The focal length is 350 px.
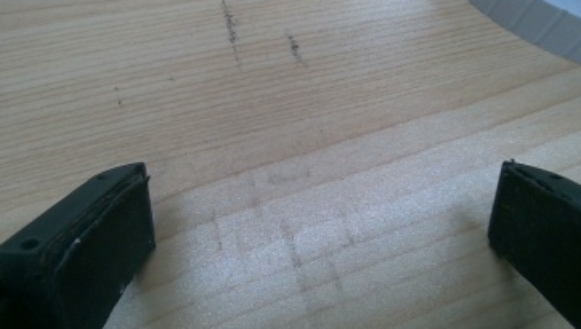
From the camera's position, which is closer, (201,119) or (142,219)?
(142,219)

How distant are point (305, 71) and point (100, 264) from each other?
0.10 metres

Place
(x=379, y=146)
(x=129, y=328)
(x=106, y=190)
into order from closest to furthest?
(x=106, y=190) → (x=129, y=328) → (x=379, y=146)

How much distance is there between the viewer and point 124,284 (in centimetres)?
7.5

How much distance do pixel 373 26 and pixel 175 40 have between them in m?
0.08

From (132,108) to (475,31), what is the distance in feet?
0.45

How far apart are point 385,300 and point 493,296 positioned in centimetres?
3.2

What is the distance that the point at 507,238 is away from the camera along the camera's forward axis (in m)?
0.08

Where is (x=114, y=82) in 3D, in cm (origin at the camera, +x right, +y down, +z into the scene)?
(-6.6, -3.1, 12.7)

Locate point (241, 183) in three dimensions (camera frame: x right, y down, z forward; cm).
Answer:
(-1.6, 0.6, 11.3)

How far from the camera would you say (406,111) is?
0.409 feet

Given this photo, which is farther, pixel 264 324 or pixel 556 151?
pixel 556 151

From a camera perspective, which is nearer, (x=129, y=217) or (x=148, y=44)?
(x=129, y=217)

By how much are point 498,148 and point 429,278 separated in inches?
2.03

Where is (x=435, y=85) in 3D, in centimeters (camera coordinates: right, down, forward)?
(5.4, -2.9, 13.0)

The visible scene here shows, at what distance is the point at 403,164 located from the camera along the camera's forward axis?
0.12 metres

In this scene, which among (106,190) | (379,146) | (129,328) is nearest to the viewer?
(106,190)

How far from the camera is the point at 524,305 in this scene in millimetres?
102

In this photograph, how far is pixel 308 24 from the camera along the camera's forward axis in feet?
0.46

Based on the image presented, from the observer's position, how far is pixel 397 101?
4.98 inches

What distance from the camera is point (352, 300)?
0.10 meters

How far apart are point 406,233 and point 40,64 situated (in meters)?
0.15

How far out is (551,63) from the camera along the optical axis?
13.6 centimetres
